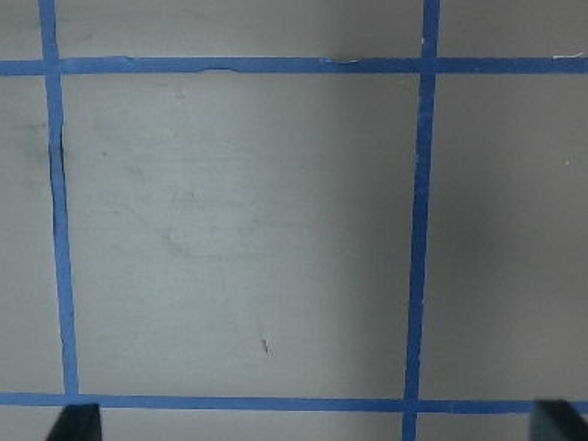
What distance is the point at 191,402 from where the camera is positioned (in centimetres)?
50.6

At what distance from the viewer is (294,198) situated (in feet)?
1.52

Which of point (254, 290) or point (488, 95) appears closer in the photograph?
point (488, 95)

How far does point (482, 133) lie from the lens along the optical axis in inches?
17.82

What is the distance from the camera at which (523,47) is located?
0.44m

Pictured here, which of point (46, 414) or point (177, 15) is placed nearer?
point (177, 15)

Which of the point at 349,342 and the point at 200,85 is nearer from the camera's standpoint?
the point at 200,85

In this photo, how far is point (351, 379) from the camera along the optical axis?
50.2cm

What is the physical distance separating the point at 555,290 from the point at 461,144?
121mm

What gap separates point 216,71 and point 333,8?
3.27 inches

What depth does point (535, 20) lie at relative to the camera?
0.43 m

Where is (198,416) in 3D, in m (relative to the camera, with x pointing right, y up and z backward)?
(-0.068, -0.139, -0.509)

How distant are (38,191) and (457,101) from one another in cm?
28.0

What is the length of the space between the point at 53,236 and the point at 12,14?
0.15 meters

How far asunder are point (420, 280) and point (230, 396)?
15.7 centimetres

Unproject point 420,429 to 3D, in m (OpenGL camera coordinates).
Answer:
(0.089, -0.148, -0.514)

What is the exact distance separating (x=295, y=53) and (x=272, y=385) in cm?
23.2

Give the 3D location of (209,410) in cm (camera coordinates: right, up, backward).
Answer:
(-6.1, -13.4, -50.8)

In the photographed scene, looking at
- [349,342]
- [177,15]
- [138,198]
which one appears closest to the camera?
[177,15]

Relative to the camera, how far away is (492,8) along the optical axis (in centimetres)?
42.9

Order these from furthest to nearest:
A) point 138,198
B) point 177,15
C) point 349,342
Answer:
point 349,342, point 138,198, point 177,15

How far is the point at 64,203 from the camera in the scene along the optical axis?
1.512ft

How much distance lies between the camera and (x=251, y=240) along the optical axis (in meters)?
0.47
